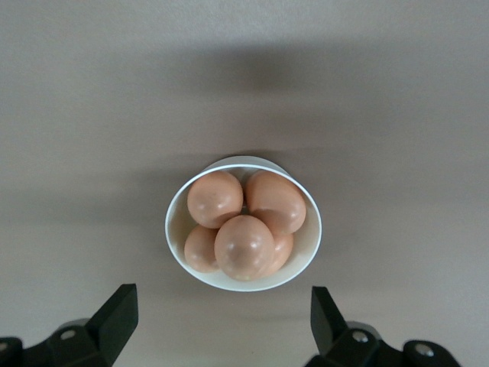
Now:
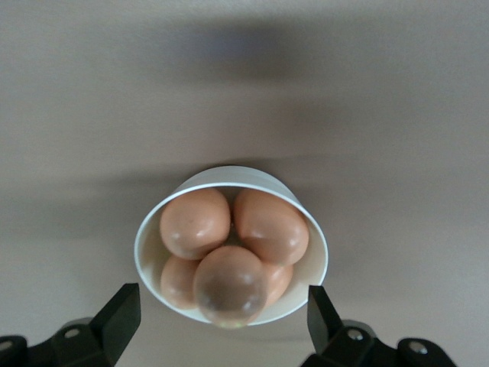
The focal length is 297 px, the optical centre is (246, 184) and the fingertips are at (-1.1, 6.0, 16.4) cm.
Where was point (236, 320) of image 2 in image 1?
[247, 274]
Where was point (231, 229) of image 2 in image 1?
[244, 206]
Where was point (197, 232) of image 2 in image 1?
[218, 203]
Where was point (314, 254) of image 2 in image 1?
[310, 229]
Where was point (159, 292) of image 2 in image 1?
[183, 260]
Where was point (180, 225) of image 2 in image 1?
[205, 198]
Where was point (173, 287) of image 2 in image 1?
[195, 254]
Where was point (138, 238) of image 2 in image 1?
[169, 213]
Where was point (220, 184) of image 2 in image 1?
[236, 165]
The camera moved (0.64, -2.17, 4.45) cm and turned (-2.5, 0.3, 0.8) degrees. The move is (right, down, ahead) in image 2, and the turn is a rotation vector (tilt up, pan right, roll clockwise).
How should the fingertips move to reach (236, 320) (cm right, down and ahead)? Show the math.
In image 1: (247, 274)
Lens distortion: small
With the camera's turn undone = (247, 274) rotated by (2.5, -0.3, -0.8) degrees = (247, 260)
Parallax in y = 260 - 320 = -60 px
Pixels from centre = 260 - 184 = 76 px
Depth = (focal length · move down - pixels from centre · move ahead) / parallax = (297 · (-2.17) - 76 · 4.45) / (-60) = (-644.49 - 338.2) / (-60) = -982.69 / (-60) = 16.4 cm
Right of the camera = (x - centre x) · depth / focal length = (236 - 246) · 16.4 / 297 = -0.6 cm
Down from the camera = (y - centre y) · depth / focal length = (320 - 184) · 16.4 / 297 = 7.5 cm
Offset = (right, down, depth) - fingertips = (-0.6, 7.5, 16.4) - (-1.1, 6.0, 16.4) = (0.5, 1.5, 0.0) cm
Between the fingers? maybe
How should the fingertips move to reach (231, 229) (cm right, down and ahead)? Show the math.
In image 1: (244, 206)
Lens distortion: small
With the camera's turn undone = (244, 206) rotated by (2.5, -0.3, -0.8) degrees = (243, 193)
Parallax in y = 193 - 229 = -36 px
Pixels from centre = 193 - 184 = 9 px
Depth = (focal length · move down - pixels from centre · move ahead) / parallax = (297 · (-2.17) - 9 · 4.45) / (-36) = (-644.49 - 40.05) / (-36) = -684.54 / (-36) = 19.0 cm
Right of the camera = (x - centre x) · depth / focal length = (231 - 246) · 19.0 / 297 = -1.0 cm
Down from the camera = (y - centre y) · depth / focal length = (229 - 184) · 19.0 / 297 = 2.9 cm
Offset = (right, down, depth) - fingertips = (-1.0, 2.9, 19.0) - (-1.1, 6.0, 16.4) = (0.1, -3.1, 2.6) cm
Between the fingers? no
